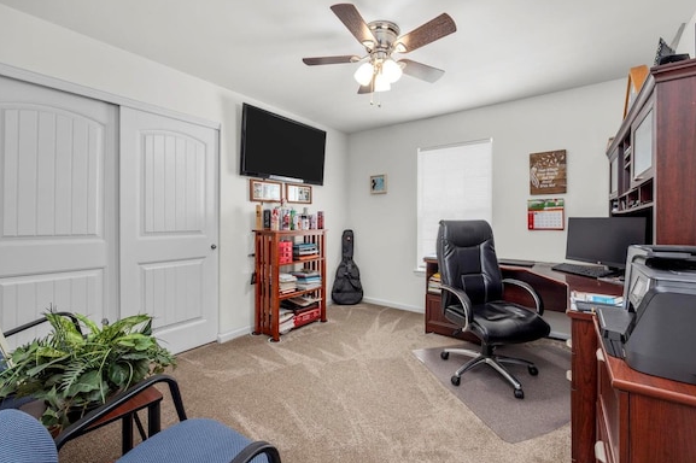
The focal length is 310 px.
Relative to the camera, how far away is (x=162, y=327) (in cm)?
273

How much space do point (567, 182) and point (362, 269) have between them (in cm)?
266

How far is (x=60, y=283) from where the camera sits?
2.23m

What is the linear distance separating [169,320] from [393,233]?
265cm

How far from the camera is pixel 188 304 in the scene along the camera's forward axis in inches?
115

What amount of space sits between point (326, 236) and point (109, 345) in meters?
2.98

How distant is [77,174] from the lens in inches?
89.5

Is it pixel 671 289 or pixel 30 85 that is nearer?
pixel 671 289

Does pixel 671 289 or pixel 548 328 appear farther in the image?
pixel 548 328

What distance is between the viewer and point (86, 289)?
2.35 metres

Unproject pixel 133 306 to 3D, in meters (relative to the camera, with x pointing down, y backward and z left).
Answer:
(0.59, -2.57, 1.69)

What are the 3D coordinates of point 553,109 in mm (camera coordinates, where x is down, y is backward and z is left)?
(-1211, -2968, -2031)

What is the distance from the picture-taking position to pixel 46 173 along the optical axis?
2.14 metres

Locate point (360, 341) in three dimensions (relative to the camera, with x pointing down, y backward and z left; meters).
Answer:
(1.06, -3.04, -0.12)

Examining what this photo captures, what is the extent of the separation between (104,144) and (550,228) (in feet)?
12.9

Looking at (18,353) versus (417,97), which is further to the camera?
(417,97)

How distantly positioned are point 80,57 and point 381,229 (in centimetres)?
331

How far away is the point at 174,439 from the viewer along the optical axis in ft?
3.58

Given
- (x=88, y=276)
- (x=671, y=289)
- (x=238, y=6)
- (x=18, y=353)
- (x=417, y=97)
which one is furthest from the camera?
(x=417, y=97)

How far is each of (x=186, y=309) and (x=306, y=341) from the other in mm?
1132

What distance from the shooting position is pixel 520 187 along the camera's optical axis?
318 centimetres

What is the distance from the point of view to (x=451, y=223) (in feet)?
8.33

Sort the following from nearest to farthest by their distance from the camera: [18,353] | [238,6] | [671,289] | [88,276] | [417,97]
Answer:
[671,289] < [18,353] < [238,6] < [88,276] < [417,97]
